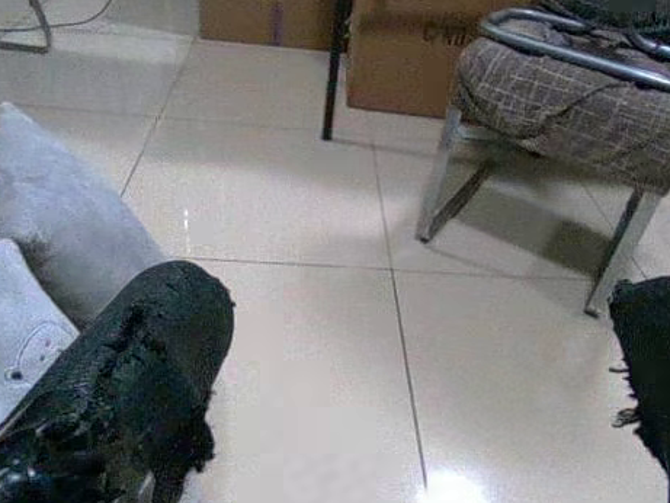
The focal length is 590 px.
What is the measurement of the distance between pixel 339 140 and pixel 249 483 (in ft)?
3.091

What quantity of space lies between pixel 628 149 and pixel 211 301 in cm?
90.6

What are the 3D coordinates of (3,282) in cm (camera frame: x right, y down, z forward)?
(-28.8, 2.7, 53.7)

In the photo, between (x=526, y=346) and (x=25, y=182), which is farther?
(x=526, y=346)

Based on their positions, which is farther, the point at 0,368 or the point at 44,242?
the point at 44,242

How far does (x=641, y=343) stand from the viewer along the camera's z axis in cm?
8.8

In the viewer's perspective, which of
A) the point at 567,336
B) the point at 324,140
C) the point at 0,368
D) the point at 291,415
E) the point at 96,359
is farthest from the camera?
the point at 324,140

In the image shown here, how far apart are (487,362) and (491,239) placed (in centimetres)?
35.0

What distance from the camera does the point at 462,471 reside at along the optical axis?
2.682 feet

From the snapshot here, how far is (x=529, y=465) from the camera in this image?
829 mm

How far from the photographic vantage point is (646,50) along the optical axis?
3.409ft

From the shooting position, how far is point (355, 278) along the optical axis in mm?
1106

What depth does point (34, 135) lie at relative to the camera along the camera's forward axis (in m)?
0.711

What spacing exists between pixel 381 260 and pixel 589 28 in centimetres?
59.5

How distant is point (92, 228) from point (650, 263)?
1.088 m

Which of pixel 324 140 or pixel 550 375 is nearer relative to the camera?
pixel 550 375

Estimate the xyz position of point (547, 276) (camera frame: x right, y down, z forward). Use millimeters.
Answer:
(424, 52, 1151)

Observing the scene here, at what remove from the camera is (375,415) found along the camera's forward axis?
879 mm

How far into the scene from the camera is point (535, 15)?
1110 millimetres

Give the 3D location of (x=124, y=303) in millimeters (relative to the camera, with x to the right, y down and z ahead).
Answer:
(-30, 7, 86)

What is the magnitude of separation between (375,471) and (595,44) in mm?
838

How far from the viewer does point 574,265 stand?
118.7 cm

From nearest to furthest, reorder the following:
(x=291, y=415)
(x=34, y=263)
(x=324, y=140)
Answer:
(x=34, y=263) → (x=291, y=415) → (x=324, y=140)
